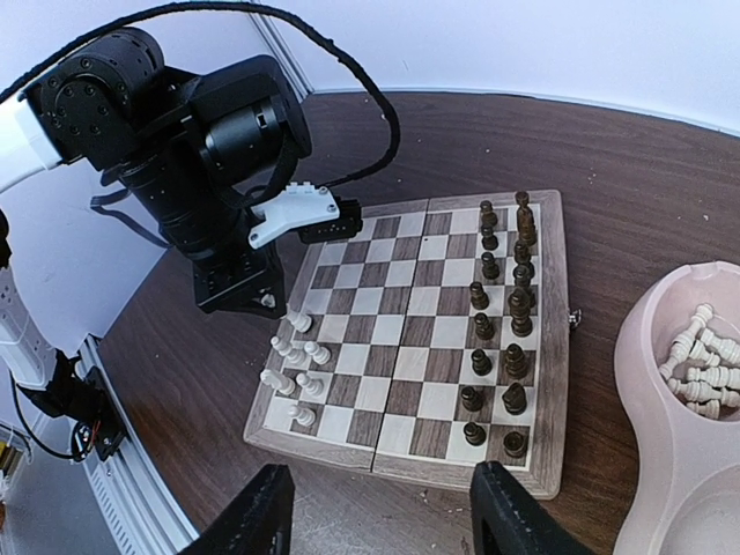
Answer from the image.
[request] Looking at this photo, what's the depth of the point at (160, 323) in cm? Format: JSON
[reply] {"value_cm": 55.3}
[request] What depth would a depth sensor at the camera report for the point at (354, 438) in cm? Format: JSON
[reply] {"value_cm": 30.5}
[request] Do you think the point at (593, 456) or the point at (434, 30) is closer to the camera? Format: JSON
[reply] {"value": "point at (593, 456)"}
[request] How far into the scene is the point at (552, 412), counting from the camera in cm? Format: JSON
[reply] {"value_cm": 25.6}
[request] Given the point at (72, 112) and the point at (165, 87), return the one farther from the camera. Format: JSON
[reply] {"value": "point at (165, 87)"}
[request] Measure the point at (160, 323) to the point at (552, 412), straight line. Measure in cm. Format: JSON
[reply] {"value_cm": 55.6}
